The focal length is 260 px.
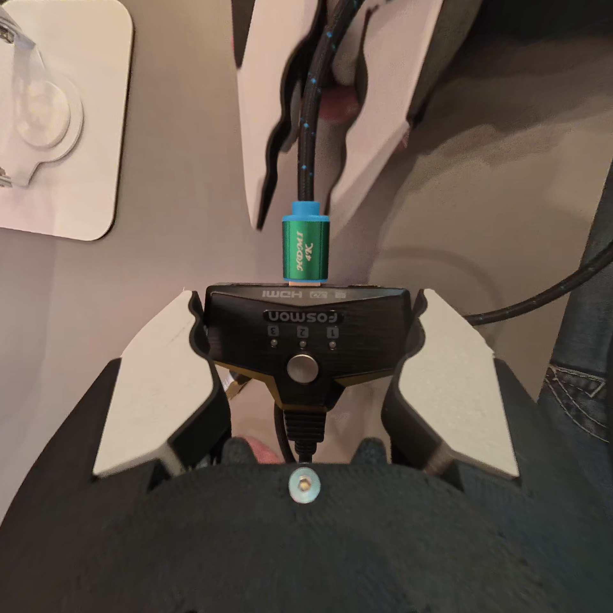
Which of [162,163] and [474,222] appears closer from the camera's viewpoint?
[474,222]

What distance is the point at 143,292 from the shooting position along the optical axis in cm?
25.7

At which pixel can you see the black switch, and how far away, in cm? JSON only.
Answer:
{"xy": [306, 335], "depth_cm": 11.2}

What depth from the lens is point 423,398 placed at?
0.069m

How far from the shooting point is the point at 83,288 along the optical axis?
269 millimetres

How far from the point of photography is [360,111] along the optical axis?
10.9 cm

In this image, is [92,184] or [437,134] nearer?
[437,134]

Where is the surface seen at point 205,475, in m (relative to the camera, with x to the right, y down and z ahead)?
(-0.020, 0.033, 0.050)

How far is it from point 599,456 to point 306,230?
0.287 metres

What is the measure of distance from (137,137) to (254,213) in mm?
218

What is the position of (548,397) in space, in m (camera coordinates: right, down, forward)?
(0.207, 0.078, 0.220)

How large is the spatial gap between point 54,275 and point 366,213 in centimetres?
32.7

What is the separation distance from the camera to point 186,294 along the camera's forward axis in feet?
0.375

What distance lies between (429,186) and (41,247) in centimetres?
39.0

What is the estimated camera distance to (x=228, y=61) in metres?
0.230

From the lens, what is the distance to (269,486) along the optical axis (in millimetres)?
49

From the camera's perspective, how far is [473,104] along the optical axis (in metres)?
0.199

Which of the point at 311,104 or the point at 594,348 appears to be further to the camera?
the point at 594,348
